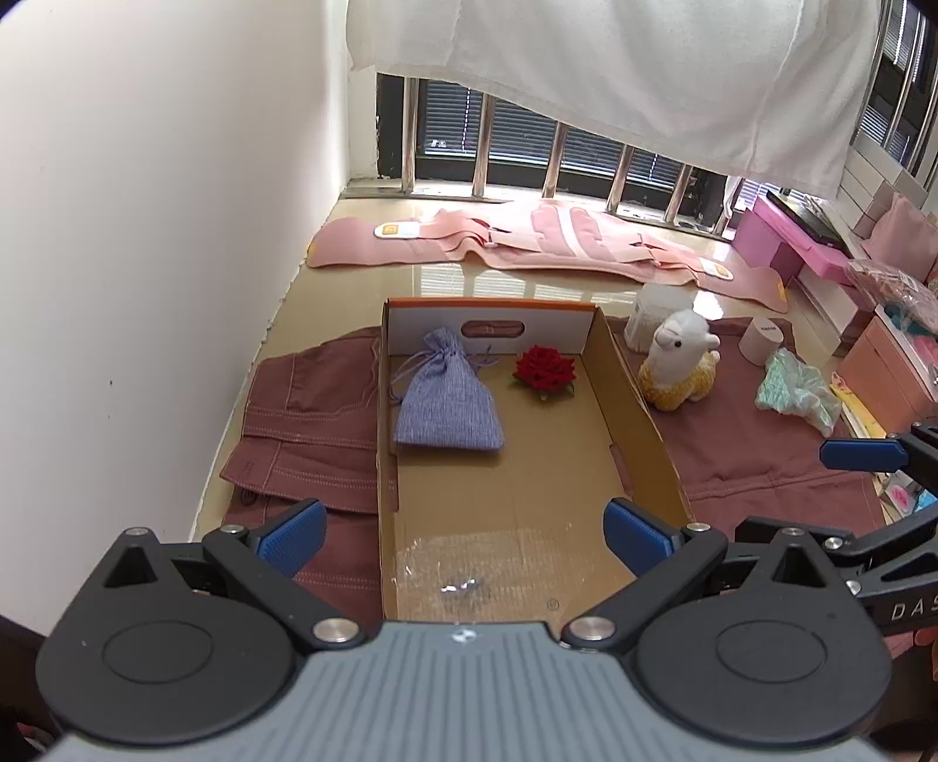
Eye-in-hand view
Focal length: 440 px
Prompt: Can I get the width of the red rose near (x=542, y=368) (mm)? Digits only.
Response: 58

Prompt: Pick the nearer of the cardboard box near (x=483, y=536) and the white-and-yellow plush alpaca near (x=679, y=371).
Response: cardboard box

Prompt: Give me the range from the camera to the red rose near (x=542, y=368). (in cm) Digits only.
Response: 43.3

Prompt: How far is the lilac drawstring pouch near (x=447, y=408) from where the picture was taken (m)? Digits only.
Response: 0.379

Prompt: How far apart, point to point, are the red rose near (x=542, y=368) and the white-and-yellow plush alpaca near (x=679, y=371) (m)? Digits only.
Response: 0.141

